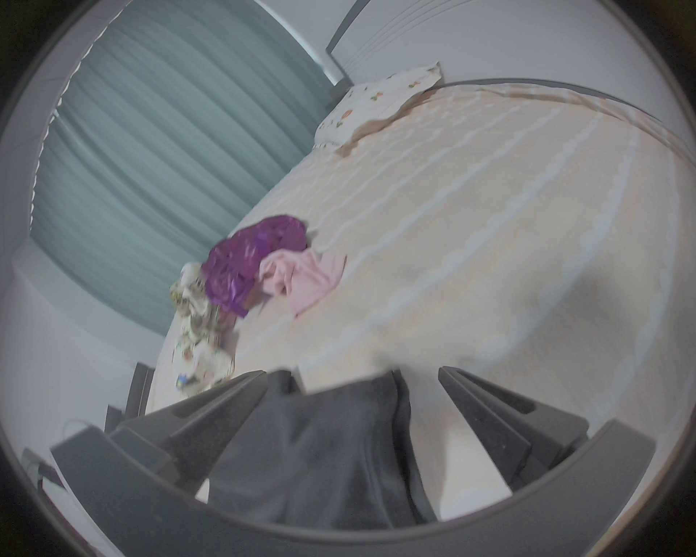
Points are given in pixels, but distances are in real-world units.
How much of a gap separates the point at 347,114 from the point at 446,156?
0.46 m

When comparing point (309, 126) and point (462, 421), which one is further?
point (309, 126)

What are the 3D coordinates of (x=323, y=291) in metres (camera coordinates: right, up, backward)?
(-0.029, -0.015, -0.222)

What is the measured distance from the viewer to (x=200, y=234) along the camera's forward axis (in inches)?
52.73

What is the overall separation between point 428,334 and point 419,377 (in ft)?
0.11

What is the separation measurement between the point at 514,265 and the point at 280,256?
0.27 metres

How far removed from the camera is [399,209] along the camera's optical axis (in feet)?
0.74

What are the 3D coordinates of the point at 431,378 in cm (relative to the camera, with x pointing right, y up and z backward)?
(5.7, -6.7, -11.2)

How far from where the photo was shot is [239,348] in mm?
276

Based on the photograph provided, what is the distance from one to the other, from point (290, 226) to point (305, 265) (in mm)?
88

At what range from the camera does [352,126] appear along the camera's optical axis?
17.96 inches

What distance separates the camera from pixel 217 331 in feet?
1.03

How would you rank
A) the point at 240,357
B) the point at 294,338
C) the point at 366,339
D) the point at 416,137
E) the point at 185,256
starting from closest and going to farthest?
the point at 366,339, the point at 294,338, the point at 240,357, the point at 416,137, the point at 185,256

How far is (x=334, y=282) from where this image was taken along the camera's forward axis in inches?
8.71

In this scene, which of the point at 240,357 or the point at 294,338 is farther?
the point at 240,357

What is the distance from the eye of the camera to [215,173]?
3.654 ft

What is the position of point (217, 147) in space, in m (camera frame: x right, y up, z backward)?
(-0.936, 0.938, -1.006)

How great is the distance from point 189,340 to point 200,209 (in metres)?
1.48

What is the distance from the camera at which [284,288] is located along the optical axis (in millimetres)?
283

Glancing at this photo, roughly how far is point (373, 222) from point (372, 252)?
0.170ft

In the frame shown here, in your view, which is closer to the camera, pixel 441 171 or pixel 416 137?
pixel 441 171

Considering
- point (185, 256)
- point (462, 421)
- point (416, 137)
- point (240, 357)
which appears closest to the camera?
point (462, 421)

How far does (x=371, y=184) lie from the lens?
0.30 metres
